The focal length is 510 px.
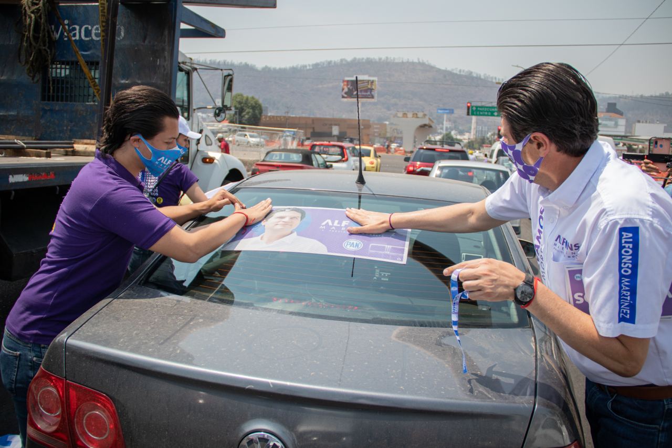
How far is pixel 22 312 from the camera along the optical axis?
205cm

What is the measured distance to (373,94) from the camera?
1917 inches

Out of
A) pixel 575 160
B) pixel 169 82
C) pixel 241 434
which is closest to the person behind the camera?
pixel 241 434

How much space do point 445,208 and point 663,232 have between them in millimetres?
1059

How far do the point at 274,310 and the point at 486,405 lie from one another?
0.84m

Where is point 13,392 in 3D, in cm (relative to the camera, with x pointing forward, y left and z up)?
(206, 131, -68)

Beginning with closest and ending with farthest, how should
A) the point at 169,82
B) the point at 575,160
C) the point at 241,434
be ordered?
the point at 241,434, the point at 575,160, the point at 169,82

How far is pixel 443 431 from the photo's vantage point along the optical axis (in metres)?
1.40

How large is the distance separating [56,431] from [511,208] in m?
1.95

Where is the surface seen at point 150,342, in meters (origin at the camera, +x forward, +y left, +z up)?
(1.65, 0.60, -0.38)

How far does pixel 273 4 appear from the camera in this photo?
6.16 metres

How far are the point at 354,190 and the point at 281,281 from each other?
807mm

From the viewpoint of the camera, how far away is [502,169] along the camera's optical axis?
9039mm

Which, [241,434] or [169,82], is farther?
[169,82]

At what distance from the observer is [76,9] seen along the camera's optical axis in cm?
588

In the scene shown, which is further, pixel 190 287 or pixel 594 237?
pixel 190 287

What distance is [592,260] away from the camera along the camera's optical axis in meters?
1.53

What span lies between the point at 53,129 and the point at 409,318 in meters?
5.71

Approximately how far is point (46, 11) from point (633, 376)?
651 centimetres

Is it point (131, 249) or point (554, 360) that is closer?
point (554, 360)

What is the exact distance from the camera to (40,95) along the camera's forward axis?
5.93 meters

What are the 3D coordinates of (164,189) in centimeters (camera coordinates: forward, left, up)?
(361, 122, 24)

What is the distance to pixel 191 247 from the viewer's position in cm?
203
